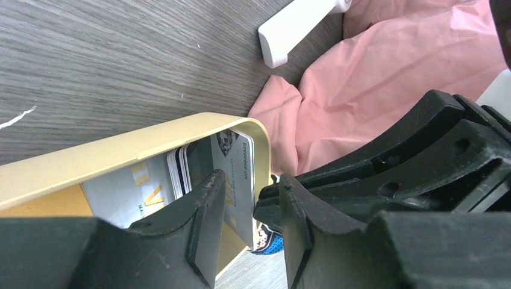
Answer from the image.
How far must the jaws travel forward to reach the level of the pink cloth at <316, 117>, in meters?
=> Something like 0.113 m.
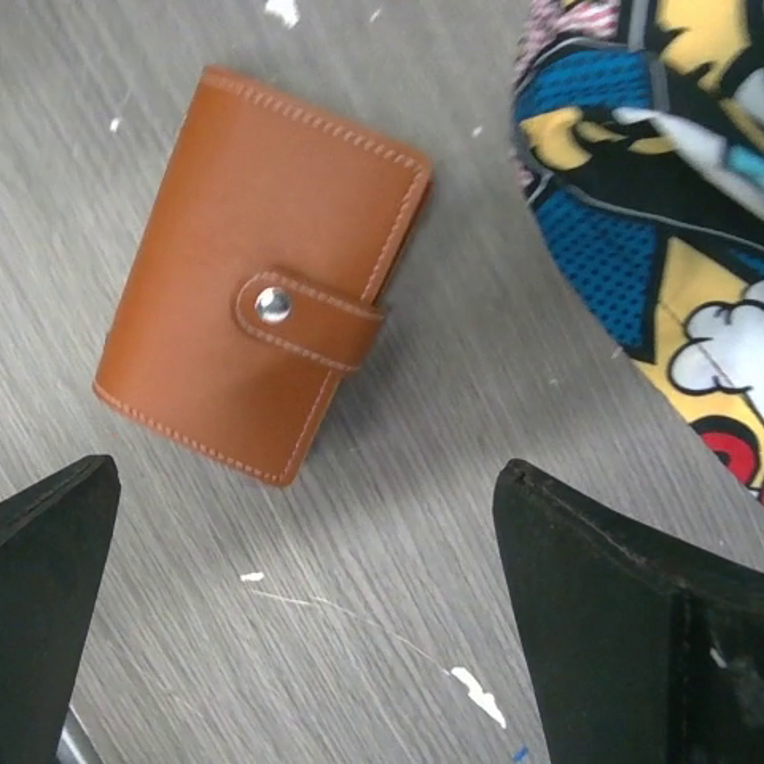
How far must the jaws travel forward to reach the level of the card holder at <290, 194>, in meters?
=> Something like 0.082 m.
